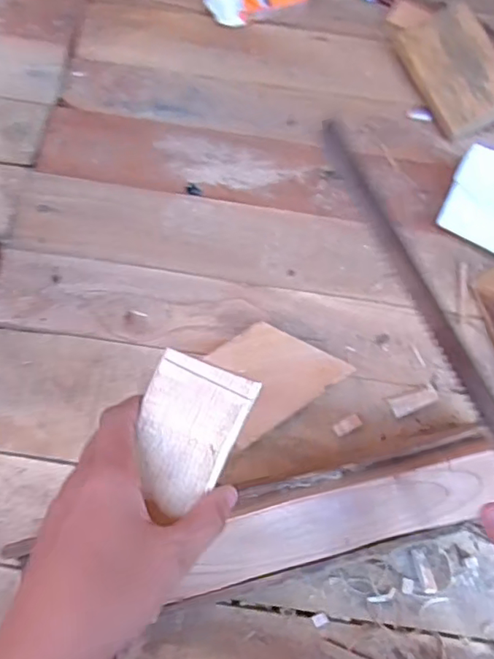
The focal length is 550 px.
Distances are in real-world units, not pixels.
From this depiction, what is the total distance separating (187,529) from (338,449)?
0.272m

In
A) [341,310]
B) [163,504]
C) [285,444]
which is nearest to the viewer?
[163,504]

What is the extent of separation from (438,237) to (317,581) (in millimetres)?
372

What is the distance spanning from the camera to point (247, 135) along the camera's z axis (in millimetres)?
639

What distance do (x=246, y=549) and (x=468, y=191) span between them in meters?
0.431

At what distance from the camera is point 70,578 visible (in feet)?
0.792

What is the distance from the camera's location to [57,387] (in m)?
0.522

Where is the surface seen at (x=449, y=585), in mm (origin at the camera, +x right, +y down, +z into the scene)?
(177, 224, 479)

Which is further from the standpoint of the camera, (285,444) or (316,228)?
(316,228)

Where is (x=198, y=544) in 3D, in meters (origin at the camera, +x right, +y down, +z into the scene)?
(-0.025, 0.108, 0.272)

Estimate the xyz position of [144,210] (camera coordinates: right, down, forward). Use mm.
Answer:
(-112, -130, 595)

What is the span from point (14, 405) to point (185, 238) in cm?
24.2

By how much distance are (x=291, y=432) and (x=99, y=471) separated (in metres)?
0.279

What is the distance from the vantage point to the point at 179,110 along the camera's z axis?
0.645m

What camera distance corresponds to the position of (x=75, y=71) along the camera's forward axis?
2.131 ft

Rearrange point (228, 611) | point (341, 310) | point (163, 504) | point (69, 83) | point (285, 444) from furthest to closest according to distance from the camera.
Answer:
1. point (69, 83)
2. point (341, 310)
3. point (285, 444)
4. point (228, 611)
5. point (163, 504)

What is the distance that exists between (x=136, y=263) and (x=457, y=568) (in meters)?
0.425

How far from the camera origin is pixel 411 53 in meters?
0.662

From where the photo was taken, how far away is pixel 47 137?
24.37 inches

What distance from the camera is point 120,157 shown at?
61.5 centimetres

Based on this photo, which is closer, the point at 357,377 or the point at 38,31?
the point at 357,377

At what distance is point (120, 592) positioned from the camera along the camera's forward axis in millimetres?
242

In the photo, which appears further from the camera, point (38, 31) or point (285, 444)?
point (38, 31)
